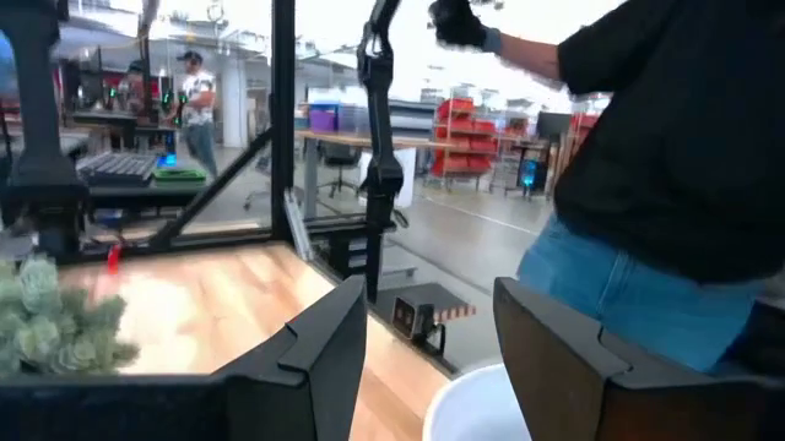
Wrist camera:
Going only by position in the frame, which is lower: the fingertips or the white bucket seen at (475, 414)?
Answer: The white bucket seen at (475, 414)
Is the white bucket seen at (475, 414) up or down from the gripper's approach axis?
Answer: Down
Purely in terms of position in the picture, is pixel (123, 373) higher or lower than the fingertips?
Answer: Lower
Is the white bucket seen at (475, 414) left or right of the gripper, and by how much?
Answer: Right 3.7 centimeters
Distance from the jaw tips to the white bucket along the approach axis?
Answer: Roughly 8.6 centimeters
